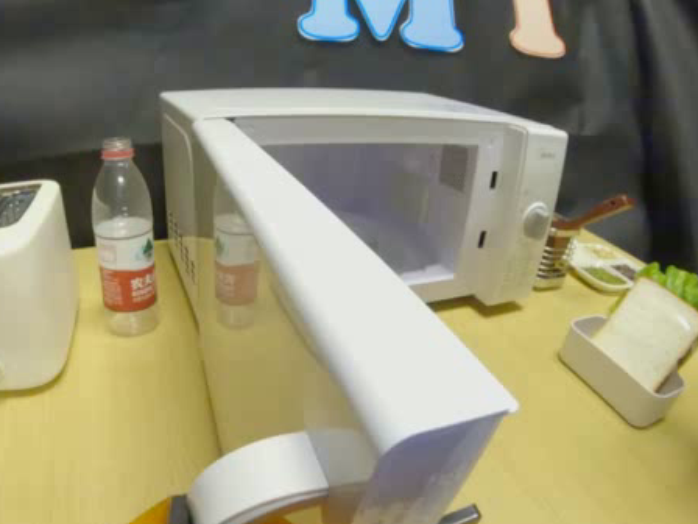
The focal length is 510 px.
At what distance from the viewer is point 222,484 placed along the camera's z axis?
119 millimetres

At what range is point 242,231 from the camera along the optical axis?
209 mm

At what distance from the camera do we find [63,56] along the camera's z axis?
1.892ft

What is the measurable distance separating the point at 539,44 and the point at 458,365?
3.699 ft

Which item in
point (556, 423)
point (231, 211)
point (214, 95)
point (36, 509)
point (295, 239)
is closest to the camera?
point (295, 239)

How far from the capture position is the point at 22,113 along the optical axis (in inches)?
22.72

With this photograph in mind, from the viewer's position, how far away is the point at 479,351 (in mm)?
573

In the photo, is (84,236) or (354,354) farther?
(84,236)

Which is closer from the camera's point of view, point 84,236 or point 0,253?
point 0,253

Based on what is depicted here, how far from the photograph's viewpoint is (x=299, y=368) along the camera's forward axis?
5.67 inches

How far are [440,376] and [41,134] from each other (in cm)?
71.8

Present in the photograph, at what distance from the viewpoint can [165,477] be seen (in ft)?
1.106

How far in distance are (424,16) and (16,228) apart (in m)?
0.829

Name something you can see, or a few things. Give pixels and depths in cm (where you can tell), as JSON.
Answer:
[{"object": "white microwave", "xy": [508, 192], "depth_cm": 59.4}, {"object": "water bottle", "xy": [125, 239]}, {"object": "sandwich", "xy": [653, 336]}]

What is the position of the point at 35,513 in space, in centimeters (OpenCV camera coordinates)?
(-21.7, 21.3, 26.7)

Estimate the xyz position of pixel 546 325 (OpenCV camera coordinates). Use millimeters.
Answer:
(280, 92, 655)

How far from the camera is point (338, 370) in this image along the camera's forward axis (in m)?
0.116

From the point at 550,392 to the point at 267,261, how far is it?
0.457m
